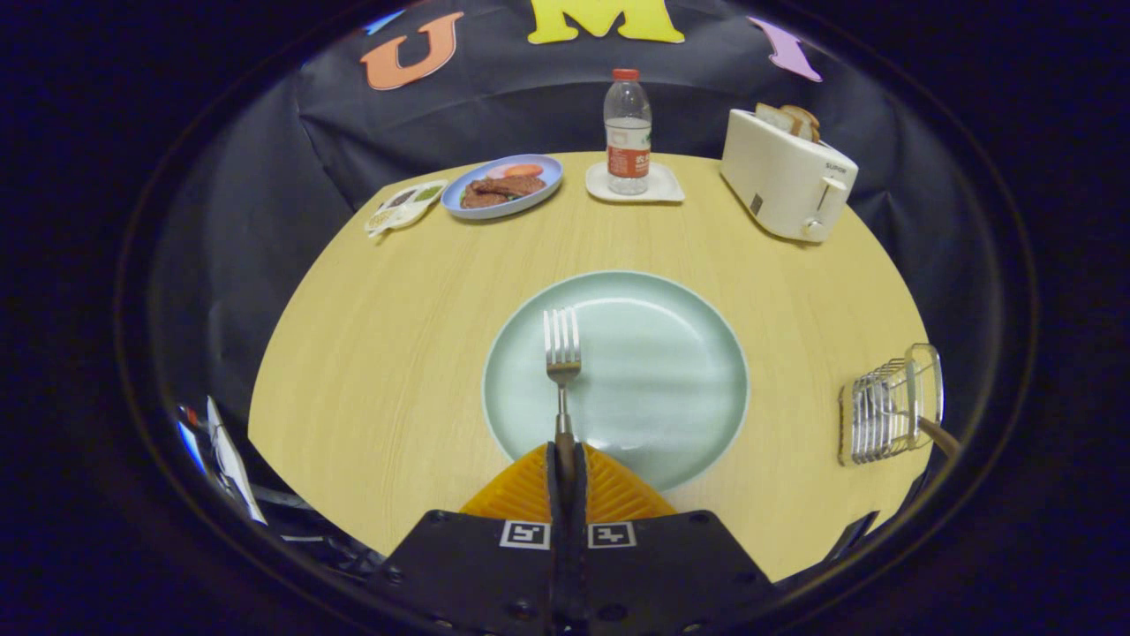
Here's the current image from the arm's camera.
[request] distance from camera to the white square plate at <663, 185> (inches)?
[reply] 15.1in.
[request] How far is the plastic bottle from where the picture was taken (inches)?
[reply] 10.1in.
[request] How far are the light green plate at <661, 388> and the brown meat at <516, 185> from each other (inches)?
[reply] 15.0in.
